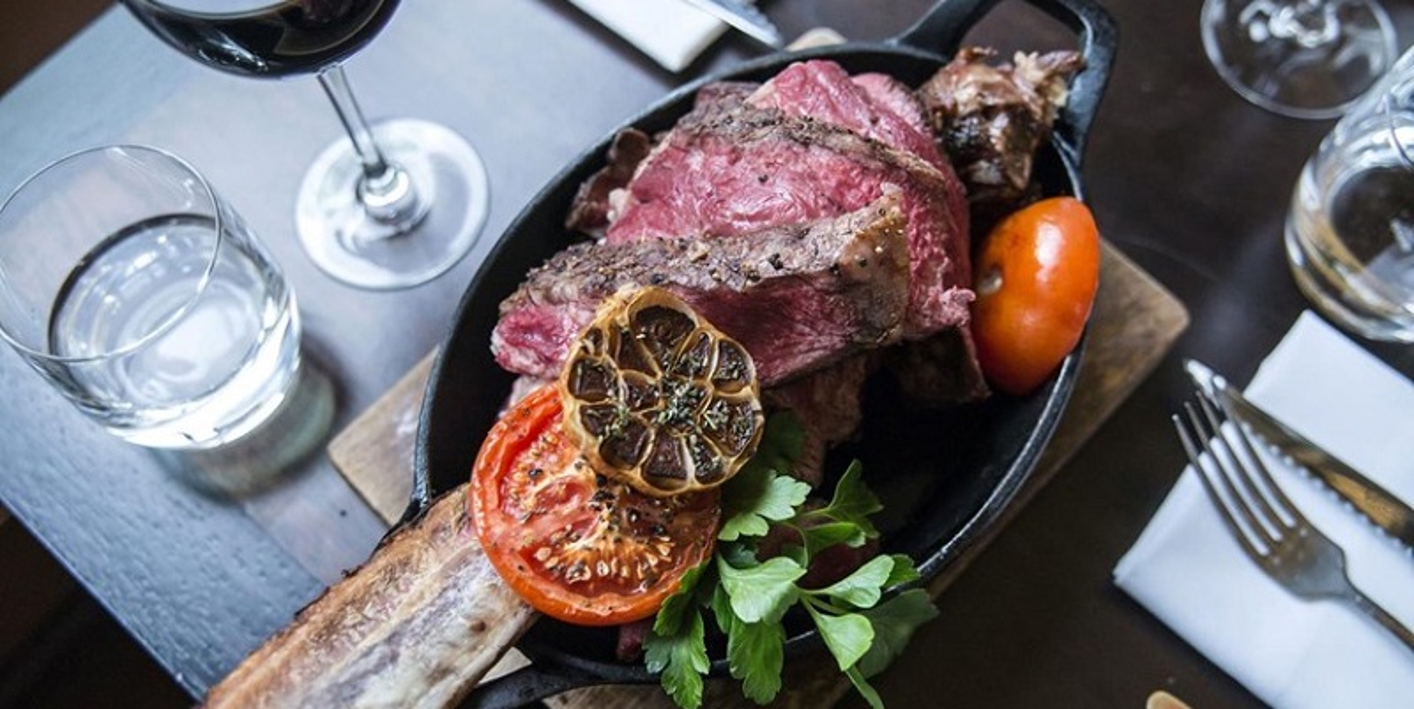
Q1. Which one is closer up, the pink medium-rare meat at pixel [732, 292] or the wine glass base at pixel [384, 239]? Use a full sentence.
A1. In this photo, of the pink medium-rare meat at pixel [732, 292] and the wine glass base at pixel [384, 239], the one closer to the camera is the pink medium-rare meat.

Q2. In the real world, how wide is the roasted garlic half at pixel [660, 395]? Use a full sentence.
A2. The real width of the roasted garlic half at pixel [660, 395] is roughly 2.4 inches.

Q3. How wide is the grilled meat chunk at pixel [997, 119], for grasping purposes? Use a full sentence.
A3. From the image, the width of the grilled meat chunk at pixel [997, 119] is estimated at 2.3 inches.

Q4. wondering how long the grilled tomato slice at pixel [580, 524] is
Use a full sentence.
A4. From one end to the other, the grilled tomato slice at pixel [580, 524] is roughly 2.8 inches.

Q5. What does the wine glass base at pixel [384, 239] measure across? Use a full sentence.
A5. The wine glass base at pixel [384, 239] is approximately 3.1 inches in width.

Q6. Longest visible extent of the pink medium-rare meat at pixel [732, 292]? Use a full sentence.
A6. From one end to the other, the pink medium-rare meat at pixel [732, 292] is roughly 5.0 inches.

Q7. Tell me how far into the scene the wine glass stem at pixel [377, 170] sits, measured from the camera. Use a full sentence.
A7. The distance between the lens and the wine glass stem at pixel [377, 170] is 30.4 inches.

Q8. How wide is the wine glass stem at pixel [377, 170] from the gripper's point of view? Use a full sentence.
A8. In reality, the wine glass stem at pixel [377, 170] is 0.3 inches wide.

